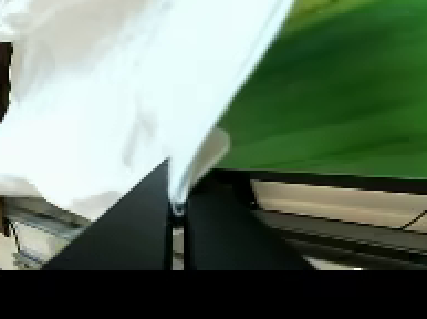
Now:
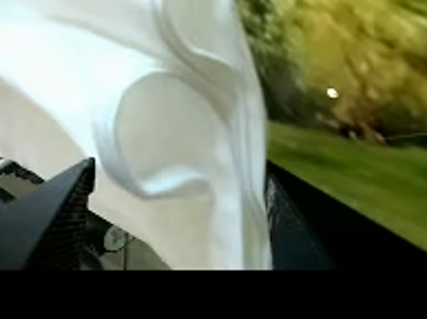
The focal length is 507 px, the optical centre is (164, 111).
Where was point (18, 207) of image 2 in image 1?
on the gripper
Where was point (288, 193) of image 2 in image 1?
on the gripper
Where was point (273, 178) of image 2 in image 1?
on the gripper
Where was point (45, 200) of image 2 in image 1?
on the gripper
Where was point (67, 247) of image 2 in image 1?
on the gripper
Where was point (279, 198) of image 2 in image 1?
on the gripper
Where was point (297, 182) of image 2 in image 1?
on the gripper
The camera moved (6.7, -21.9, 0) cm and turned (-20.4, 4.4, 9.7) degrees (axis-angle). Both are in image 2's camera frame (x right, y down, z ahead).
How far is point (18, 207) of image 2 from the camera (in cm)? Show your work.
Same point in image 1: it moves with the camera, so can't triangulate
Depth ~ 12.9 cm
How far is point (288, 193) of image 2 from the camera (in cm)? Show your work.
Same point in image 1: it moves with the camera, so can't triangulate
Depth ~ 13.9 cm
